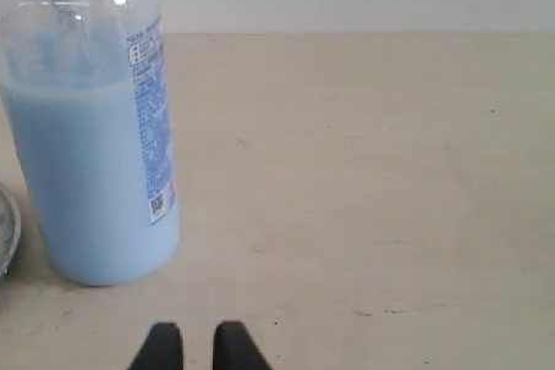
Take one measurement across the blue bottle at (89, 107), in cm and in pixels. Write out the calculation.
True size: about 8.0 cm
Edge pixels: (7, 116), (166, 100)
Size in pixels = sqrt((166 - 7)^2 + (116 - 100)^2) = 160 px
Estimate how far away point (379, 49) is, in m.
0.607
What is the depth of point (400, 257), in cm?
36.8
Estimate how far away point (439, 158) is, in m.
0.449
